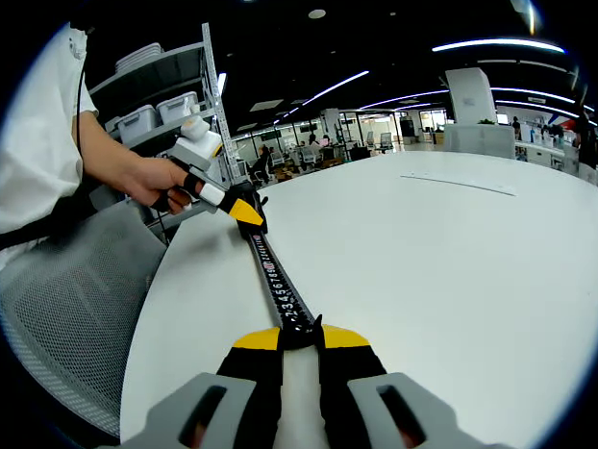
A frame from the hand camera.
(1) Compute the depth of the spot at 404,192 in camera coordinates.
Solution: ~13.5 in.
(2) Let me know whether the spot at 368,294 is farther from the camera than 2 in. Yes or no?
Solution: Yes.
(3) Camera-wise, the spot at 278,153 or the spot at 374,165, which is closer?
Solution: The spot at 374,165.
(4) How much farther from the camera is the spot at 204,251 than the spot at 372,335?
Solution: ~8.2 in.
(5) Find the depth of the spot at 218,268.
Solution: ~9.7 in.
